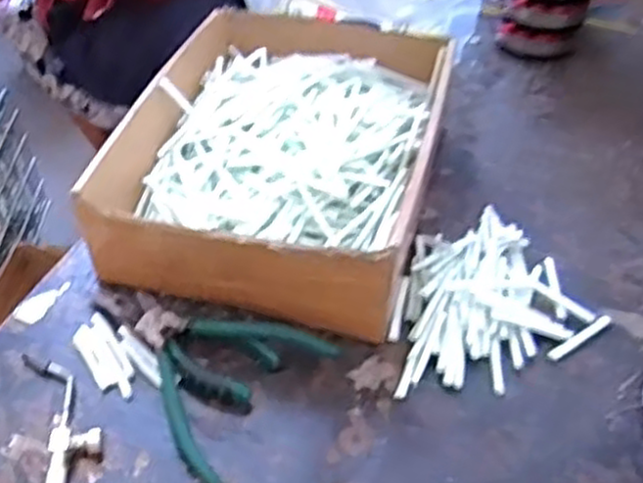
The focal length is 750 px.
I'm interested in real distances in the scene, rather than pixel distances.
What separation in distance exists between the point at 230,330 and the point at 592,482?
9.72 inches

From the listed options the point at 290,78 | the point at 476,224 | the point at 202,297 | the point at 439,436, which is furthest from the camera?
the point at 290,78

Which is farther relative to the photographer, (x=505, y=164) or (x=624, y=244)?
(x=505, y=164)

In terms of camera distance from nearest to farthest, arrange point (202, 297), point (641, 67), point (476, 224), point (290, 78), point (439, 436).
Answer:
point (439, 436), point (202, 297), point (476, 224), point (290, 78), point (641, 67)

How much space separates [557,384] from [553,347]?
3.1cm

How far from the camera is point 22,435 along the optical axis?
1.577 ft

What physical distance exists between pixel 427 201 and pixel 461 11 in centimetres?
18.3

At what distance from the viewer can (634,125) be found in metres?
0.769

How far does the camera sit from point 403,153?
0.632 meters

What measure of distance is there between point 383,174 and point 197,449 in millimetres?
271

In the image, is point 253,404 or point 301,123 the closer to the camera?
point 253,404

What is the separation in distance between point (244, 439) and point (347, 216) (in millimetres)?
201

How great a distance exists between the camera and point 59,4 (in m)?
1.037

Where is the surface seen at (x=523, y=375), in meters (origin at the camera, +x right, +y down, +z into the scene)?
(0.136, 0.091, 0.532)

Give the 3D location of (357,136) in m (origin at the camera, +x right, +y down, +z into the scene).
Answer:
(0.029, -0.089, 0.638)

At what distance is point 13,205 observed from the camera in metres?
1.204

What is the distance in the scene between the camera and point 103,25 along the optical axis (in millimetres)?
998

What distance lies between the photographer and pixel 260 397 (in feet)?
1.677

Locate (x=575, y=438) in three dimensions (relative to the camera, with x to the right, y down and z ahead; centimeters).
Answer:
(15.9, 12.4, 49.7)

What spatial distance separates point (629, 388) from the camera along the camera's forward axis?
52.5 cm

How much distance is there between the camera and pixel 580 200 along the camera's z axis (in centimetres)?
68.0

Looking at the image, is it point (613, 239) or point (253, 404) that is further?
point (613, 239)

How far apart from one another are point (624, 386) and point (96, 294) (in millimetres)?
380
